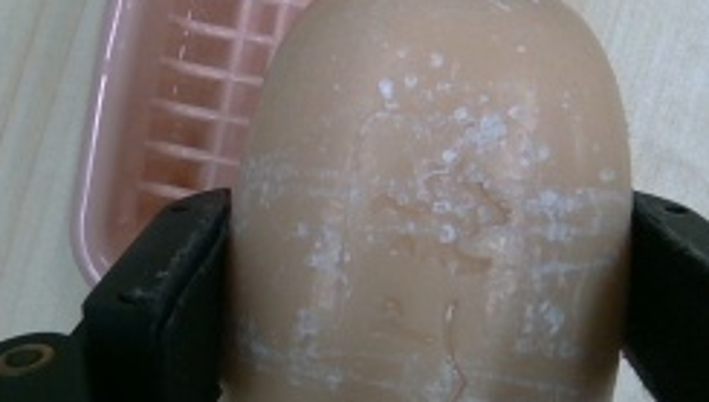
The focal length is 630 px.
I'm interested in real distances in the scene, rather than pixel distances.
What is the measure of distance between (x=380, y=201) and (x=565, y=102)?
2.7cm

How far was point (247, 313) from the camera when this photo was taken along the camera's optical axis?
0.081 m

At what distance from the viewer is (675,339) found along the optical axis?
79 millimetres

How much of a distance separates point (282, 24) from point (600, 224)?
0.312 ft

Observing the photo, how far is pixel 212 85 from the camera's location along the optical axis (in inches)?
5.85

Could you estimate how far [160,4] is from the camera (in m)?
0.138

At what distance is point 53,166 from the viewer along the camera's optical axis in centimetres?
16.6

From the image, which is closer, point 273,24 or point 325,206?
point 325,206

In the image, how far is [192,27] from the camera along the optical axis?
0.146 metres

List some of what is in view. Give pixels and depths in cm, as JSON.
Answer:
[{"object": "pink soap dish", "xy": [120, 120], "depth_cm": 13.5}, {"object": "tan soap bar", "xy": [432, 267], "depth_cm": 7.4}]

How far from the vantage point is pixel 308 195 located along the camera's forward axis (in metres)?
0.077

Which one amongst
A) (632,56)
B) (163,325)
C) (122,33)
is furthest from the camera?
(632,56)

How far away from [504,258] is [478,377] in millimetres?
14

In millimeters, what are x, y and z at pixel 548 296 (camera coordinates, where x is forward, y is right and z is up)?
(76, 24, -12)

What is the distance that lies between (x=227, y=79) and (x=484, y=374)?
3.93 inches

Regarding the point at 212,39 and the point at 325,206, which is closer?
the point at 325,206

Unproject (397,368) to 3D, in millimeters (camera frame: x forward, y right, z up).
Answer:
(74, 5, -20)

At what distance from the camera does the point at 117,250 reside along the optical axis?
0.448ft
